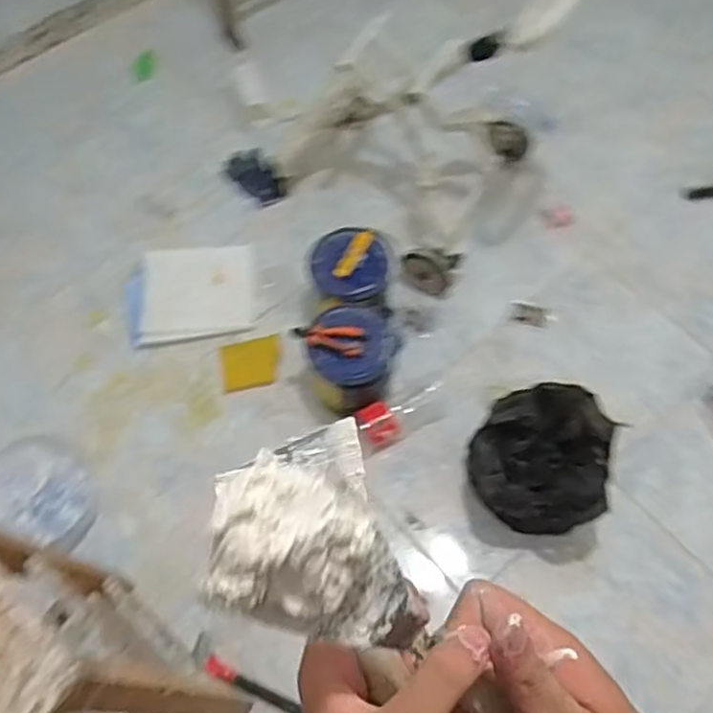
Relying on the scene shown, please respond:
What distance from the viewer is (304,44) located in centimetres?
195.6

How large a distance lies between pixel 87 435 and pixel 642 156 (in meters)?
1.546

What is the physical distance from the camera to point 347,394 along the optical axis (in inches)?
59.49

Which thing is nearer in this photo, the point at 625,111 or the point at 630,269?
the point at 630,269

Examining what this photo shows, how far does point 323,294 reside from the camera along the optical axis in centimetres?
151.2

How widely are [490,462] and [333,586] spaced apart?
1.131 m

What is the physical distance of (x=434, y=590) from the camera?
1.434m

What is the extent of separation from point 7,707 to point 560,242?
151.0 centimetres

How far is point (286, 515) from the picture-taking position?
0.912 feet

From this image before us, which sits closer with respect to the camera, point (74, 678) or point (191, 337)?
point (74, 678)

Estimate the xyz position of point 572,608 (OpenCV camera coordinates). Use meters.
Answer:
(0.422, 0.492, 1.421)

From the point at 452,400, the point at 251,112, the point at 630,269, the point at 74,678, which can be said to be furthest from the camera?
the point at 251,112

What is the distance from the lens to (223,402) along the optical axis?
1.609 m

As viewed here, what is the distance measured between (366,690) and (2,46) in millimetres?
2294

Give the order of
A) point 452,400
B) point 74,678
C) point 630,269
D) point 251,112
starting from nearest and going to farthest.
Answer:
point 74,678
point 452,400
point 630,269
point 251,112

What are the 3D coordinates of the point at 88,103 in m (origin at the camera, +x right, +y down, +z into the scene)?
(-0.751, -0.711, 2.023)

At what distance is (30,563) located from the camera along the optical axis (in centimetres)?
100.7

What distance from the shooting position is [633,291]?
1.719 metres

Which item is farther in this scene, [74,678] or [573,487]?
[573,487]

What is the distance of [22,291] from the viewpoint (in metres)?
1.762

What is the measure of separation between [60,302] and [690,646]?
1.542 meters

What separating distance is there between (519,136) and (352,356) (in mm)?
769

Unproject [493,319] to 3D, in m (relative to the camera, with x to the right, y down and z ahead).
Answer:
(0.314, -0.085, 1.668)
